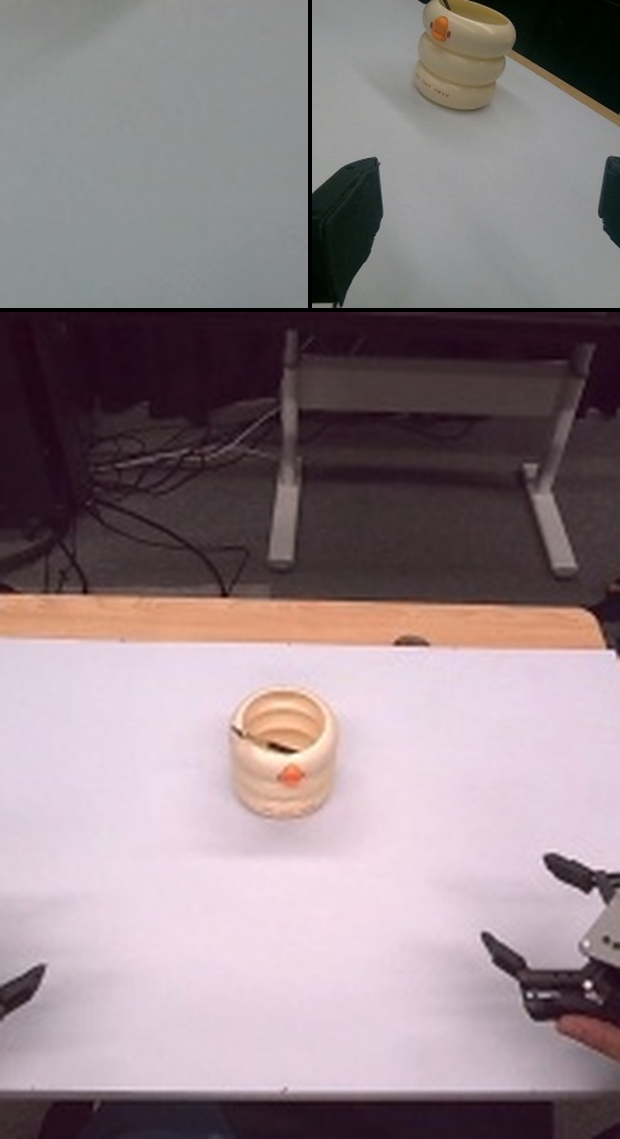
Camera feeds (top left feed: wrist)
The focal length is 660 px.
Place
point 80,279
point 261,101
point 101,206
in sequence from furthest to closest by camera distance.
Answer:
point 261,101 → point 101,206 → point 80,279

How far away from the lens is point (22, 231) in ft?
0.68

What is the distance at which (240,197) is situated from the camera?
222mm

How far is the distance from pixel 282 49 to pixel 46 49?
0.311 ft

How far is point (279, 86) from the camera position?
0.27 metres

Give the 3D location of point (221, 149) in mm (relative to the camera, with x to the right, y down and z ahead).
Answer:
(22, -1, 239)

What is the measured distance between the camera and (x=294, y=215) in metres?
0.22

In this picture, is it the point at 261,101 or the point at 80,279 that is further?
the point at 261,101

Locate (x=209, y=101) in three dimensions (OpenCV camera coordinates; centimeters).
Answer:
(1.9, -1.9, 26.0)

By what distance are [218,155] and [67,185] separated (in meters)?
0.05

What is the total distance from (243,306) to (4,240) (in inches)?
2.88

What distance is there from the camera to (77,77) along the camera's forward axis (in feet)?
0.89

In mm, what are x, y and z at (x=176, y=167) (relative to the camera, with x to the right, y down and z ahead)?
(7, 5, 232)

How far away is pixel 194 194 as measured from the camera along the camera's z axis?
222mm

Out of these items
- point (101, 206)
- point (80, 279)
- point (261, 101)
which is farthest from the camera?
point (261, 101)

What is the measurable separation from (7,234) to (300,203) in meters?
0.09

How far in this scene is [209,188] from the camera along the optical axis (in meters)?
0.23

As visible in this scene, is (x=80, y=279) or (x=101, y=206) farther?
(x=101, y=206)

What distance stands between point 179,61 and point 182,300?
0.12m

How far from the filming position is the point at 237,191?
0.736 feet

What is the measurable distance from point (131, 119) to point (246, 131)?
1.58 inches

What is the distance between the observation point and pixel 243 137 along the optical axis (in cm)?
24.4
